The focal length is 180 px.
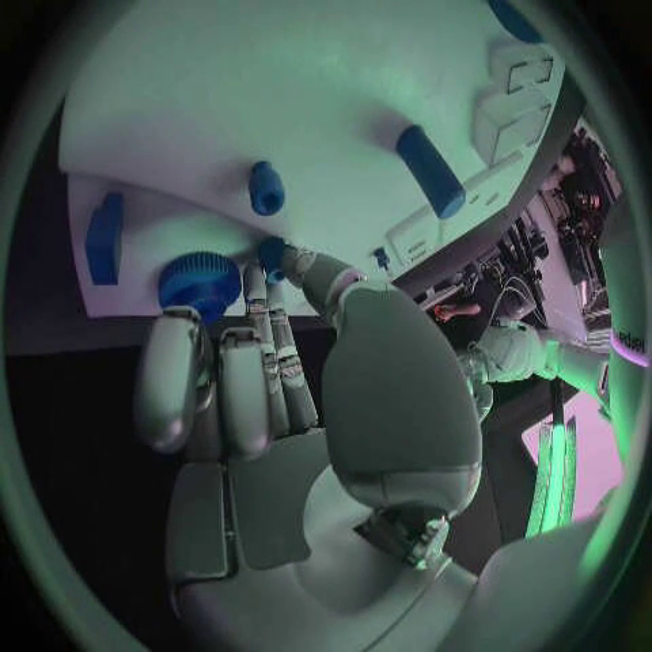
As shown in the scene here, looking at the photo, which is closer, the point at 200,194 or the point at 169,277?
the point at 200,194

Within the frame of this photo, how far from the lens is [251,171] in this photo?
6.2 centimetres

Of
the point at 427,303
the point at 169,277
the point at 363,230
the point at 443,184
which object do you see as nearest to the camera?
the point at 443,184

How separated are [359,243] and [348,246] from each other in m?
0.012

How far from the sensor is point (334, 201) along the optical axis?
0.098m

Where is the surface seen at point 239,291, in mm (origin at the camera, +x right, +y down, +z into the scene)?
(-64, -21, 135)

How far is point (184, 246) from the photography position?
8.4 cm

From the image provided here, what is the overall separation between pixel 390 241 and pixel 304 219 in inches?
4.49

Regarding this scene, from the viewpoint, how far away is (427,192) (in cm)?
6.5

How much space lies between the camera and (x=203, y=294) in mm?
103

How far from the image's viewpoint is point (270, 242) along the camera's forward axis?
114 millimetres

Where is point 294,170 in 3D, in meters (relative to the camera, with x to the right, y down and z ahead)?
(-0.012, -0.055, 0.070)

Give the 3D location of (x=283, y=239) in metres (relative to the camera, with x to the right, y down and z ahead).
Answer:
(-0.025, -0.046, 0.116)

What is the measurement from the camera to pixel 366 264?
21.2 cm

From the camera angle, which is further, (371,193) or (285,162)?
(371,193)

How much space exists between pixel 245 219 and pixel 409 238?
0.166 metres

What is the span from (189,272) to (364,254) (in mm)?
163

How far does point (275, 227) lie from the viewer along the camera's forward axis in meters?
0.103

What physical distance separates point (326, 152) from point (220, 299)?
9.9 cm

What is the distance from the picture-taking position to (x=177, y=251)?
84 mm

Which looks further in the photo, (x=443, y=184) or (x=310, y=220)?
(x=310, y=220)

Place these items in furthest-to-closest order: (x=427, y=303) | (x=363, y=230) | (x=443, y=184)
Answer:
1. (x=427, y=303)
2. (x=363, y=230)
3. (x=443, y=184)

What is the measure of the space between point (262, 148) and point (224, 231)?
0.160ft
